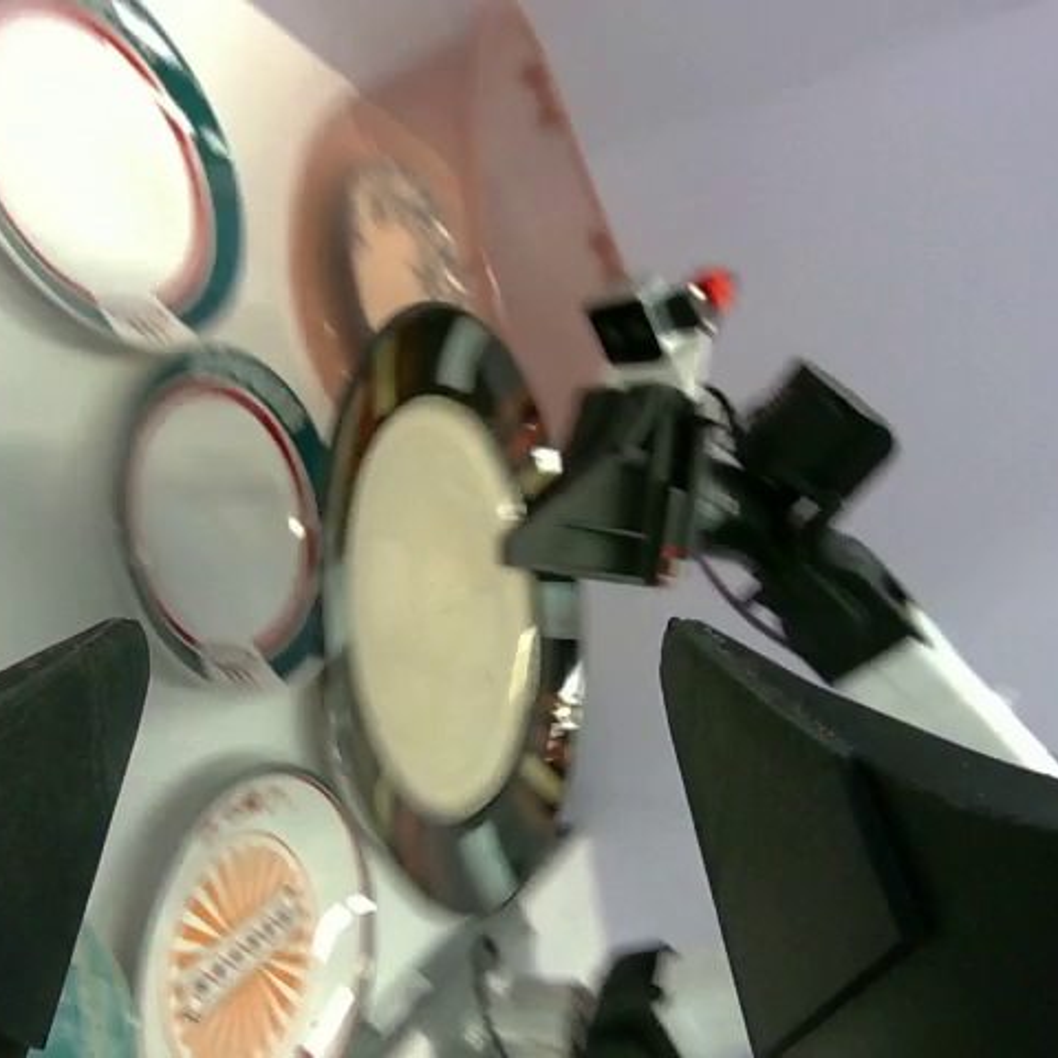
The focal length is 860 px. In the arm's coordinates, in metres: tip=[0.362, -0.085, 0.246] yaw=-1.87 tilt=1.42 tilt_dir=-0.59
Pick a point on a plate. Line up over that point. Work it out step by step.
Plate: pixel (80, 126)
Spot straight below the gripper: left of the image
Offset right in the image ≈ 0.077 m
Offset up in the image ≈ 0.302 m
Image right, in the arm's axes = (cos(yaw), sin(yaw)) = (cos(-1.87), sin(-1.87)) = (-0.295, -0.956)
Image up, in the arm's axes = (-sin(yaw), cos(yaw)) = (0.956, -0.295)
Move = offset right * image right + offset up * image up = 0.077 * (-0.295, -0.956) + 0.302 * (0.956, -0.295) = (0.266, -0.163) m
Target = tip + move = (0.362, -0.085) + (0.266, -0.163) = (0.628, -0.248) m
Distance to move = sqrt(0.266^2 + (-0.163)^2) = 0.312 m
Already lined up (within 0.02 m)? 0.312 >= 0.02, so no
